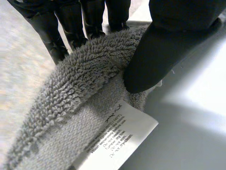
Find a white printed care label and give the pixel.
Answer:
(120, 141)

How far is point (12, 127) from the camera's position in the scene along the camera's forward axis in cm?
52.1

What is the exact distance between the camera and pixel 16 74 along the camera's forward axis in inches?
20.30

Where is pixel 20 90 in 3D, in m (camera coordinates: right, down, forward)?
(-0.356, 0.015, 0.524)

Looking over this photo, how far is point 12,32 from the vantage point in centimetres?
50.1

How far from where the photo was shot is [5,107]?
506 mm

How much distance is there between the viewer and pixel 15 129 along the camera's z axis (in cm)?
52.5

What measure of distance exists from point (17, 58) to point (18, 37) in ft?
0.25

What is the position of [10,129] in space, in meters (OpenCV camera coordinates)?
(-0.387, 0.162, 0.519)

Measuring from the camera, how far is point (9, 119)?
0.51 metres

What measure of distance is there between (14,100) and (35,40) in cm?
24.3

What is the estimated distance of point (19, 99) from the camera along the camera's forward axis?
0.53 meters

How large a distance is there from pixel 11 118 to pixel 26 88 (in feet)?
0.40

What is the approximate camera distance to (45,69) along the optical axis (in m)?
0.56

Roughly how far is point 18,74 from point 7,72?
3.6 cm
